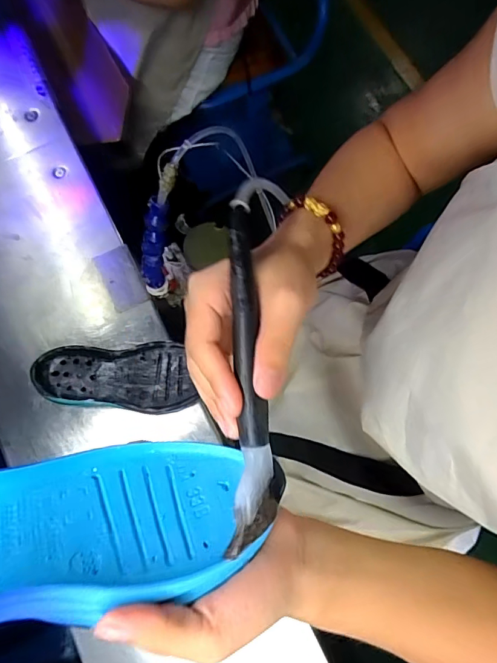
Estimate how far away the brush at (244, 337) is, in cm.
22.5
